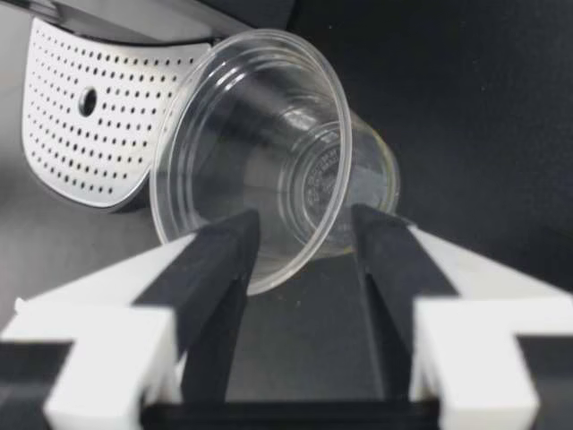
Input: Can you tell how far the spot at (267, 194) is from the camera? In millimeters, please. Number only.
Output: 252
Input: At what distance from the camera does the spot at (533, 77) appear? In millimeters, please. Number only.
Output: 204
Input: How far does the camera sit from the spot at (92, 176)? In millimeters, please. Number only.
Output: 317
Input: What's the distance to the spot at (198, 130) from the camera position? In millimeters, please. Number only.
Output: 227
Input: Can you tell if the spot at (237, 182) is more than 100 mm away from the camera?
Output: yes
Input: Is the spot at (206, 143) less than 100 mm out from the lens?
Output: no
Input: What's the straight distance from the spot at (92, 176) over to the spot at (198, 130)? In millimeters, please. Number only.
Output: 115
